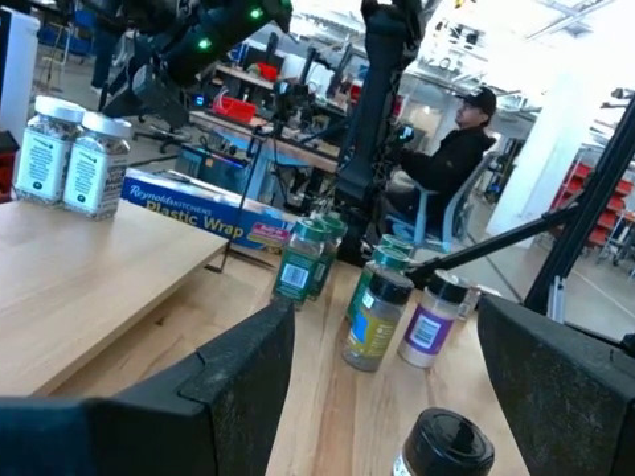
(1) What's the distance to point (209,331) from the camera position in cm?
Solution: I'd estimate 43.3cm.
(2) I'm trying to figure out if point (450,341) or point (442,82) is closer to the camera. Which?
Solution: Point (450,341) is the nearer one.
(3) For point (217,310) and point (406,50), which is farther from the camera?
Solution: Point (406,50) is more distant.
